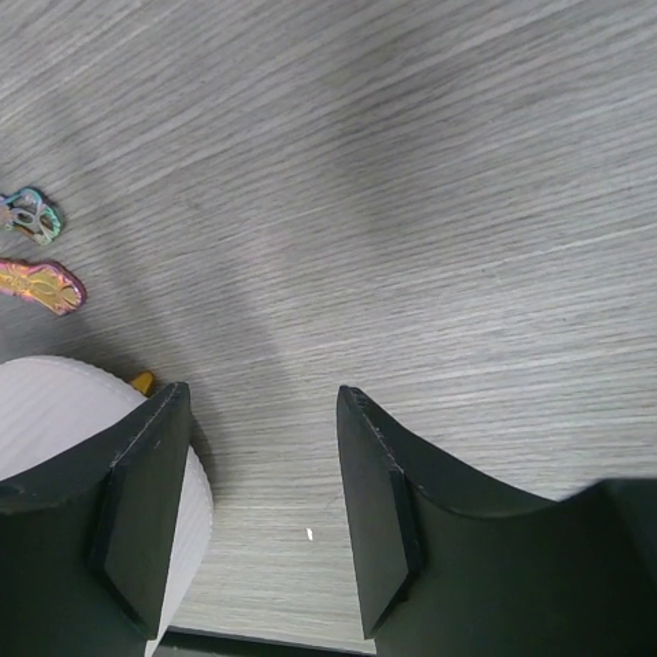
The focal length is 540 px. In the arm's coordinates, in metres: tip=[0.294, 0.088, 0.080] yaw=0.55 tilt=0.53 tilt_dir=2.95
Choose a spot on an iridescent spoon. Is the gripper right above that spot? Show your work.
Iridescent spoon: at (23, 211)
Spot straight below the gripper: (333, 295)
Gap right in the image ≈ -0.140 m
Gap up in the image ≈ 0.016 m
Image right, in the arm's axes = (cos(yaw), sin(yaw)) = (cos(0.55), sin(0.55)) = (0.853, 0.523)
Image up, in the arm's axes = (-sin(yaw), cos(yaw)) = (-0.523, 0.853)
Move = gap right × image right + gap up × image up = -0.140 × (0.853, 0.523) + 0.016 × (-0.523, 0.853) = (-0.128, -0.060) m
Goal = tip + move = (0.294, 0.088) + (-0.128, -0.060) = (0.166, 0.028) m
Distance to move = √((-0.128)² + (-0.060)²) = 0.141 m
Lined up (within 0.02 m)? 0.141 ≥ 0.02, so no
